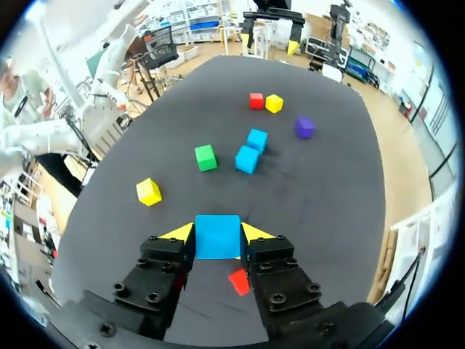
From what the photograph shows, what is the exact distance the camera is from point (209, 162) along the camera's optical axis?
252 millimetres

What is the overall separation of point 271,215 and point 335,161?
0.177 metres

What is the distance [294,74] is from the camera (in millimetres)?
437

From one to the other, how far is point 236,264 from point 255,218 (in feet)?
0.247

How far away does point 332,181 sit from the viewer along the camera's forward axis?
0.228 metres

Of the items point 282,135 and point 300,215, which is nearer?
point 300,215

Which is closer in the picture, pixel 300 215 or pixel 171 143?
pixel 300 215

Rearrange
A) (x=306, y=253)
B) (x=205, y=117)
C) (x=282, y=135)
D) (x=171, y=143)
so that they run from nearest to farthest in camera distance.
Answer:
(x=306, y=253), (x=282, y=135), (x=171, y=143), (x=205, y=117)

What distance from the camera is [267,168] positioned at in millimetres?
258

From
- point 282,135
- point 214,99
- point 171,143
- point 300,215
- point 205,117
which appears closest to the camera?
point 300,215

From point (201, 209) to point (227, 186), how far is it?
57 millimetres

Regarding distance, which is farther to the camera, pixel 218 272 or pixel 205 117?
pixel 205 117

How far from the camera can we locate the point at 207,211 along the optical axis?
0.757 feet

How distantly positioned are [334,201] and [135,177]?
38.0cm

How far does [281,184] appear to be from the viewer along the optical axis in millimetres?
239

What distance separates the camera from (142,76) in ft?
4.316

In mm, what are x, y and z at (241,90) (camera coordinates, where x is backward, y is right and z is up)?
(-393, 51, 224)

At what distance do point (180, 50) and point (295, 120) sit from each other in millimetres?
3617

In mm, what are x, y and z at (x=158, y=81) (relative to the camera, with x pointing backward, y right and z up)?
(-2014, -1040, 1410)

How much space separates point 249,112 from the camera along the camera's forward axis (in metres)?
0.337

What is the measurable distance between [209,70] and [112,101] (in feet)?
1.391

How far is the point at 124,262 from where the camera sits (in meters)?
0.192

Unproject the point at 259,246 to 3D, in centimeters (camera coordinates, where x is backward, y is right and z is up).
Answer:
(-6.9, 1.9, -3.9)
